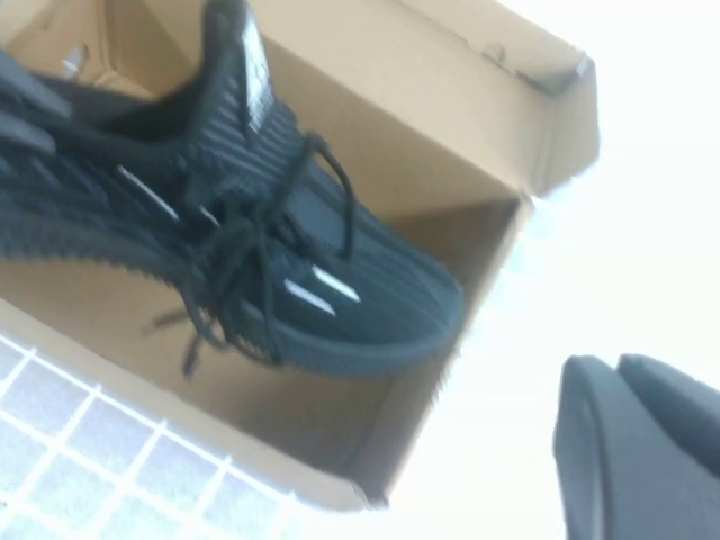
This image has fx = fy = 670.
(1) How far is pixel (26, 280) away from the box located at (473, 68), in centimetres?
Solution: 36.0 centimetres.
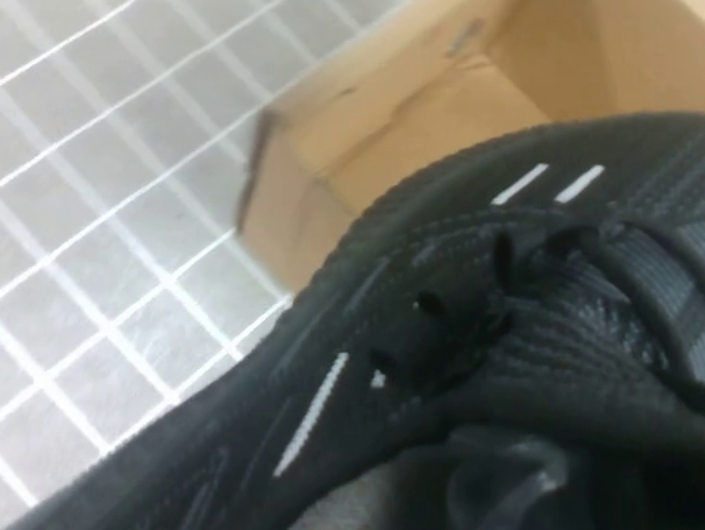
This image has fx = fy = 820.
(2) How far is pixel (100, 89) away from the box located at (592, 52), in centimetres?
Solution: 28.0 centimetres.
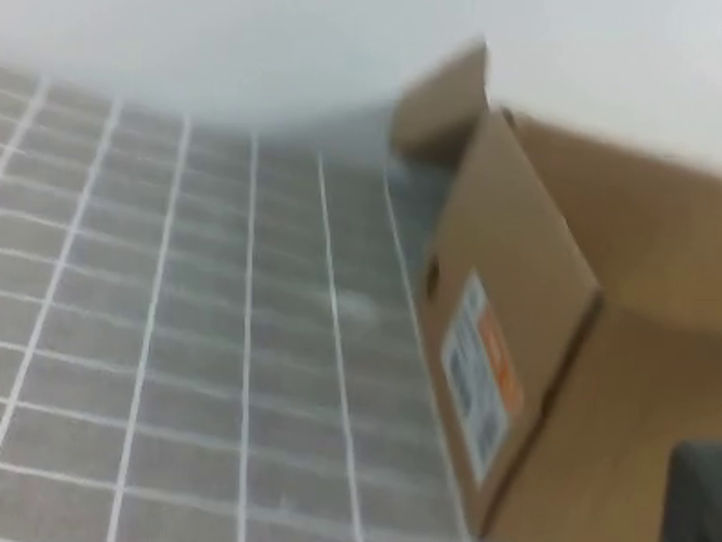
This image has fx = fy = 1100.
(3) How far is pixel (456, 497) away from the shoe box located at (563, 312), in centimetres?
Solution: 10.8 centimetres.
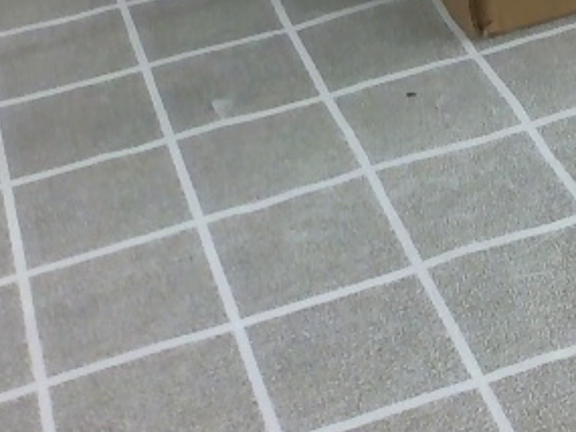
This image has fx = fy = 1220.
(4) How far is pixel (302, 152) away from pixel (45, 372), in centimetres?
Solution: 9.8 centimetres.
